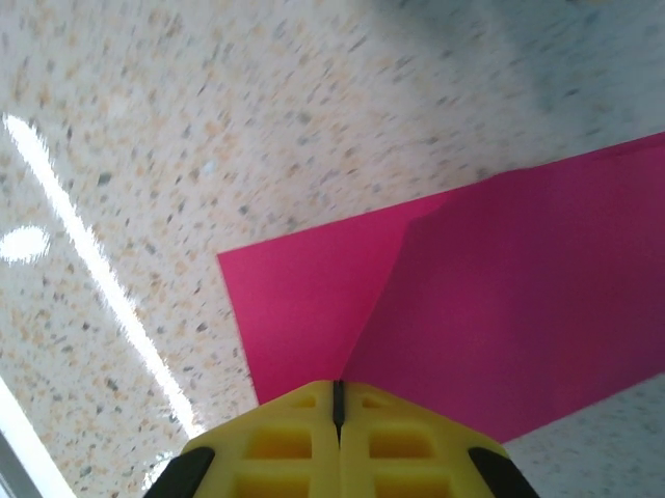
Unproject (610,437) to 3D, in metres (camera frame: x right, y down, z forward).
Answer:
(0.117, 0.078, 0.171)

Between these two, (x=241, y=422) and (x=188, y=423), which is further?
(x=188, y=423)

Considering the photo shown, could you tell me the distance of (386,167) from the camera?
0.152 metres

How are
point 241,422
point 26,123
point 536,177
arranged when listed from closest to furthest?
point 241,422
point 26,123
point 536,177

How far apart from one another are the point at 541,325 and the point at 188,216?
0.468 ft

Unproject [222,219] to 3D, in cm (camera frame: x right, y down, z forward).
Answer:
(-4.0, -1.2, 14.6)

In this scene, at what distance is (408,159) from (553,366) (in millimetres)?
102

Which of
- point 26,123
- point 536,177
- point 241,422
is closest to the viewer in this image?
point 241,422

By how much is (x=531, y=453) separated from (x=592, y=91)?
14.9 cm

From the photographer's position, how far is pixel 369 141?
15.0cm

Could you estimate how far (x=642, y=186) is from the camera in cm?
16.3

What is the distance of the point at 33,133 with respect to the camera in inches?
5.38

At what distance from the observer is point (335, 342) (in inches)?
6.03

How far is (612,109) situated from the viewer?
0.528 ft

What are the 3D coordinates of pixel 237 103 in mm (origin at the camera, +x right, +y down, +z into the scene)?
(-34, -53, 144)

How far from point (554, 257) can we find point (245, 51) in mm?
141

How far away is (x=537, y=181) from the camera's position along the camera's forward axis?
0.158 meters

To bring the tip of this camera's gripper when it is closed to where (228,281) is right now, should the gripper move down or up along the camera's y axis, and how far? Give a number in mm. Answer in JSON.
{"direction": "up", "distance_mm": 24}

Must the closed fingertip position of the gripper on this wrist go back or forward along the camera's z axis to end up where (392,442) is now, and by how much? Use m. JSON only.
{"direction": "back", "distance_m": 0.024}

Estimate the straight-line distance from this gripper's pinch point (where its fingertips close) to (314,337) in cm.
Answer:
6.0

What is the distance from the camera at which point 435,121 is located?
15.3 cm

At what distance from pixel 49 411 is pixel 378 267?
0.423 ft

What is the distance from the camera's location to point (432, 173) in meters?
0.154

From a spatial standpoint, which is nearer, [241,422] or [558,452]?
[241,422]

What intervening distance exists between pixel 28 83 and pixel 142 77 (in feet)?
0.121

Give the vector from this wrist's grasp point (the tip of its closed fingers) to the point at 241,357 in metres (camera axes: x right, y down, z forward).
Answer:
(-0.036, 0.004, 0.057)
